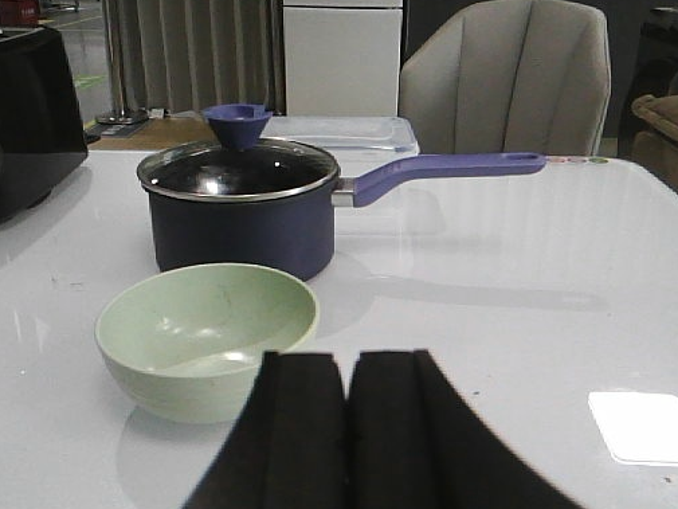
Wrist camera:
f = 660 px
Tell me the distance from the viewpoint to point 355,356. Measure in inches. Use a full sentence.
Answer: The camera sees point 355,356 at a depth of 18.7 in.
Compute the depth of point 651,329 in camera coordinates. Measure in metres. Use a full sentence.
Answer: The camera sees point 651,329 at a depth of 0.509 m.
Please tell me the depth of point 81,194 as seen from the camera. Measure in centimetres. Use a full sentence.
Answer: The z-distance from the camera to point 81,194 is 77.1 cm.
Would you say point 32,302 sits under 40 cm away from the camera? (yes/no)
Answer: no
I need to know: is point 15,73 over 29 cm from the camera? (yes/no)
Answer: yes
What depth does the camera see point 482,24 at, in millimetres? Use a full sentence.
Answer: Seen from the camera, point 482,24 lies at a depth of 1646 mm.
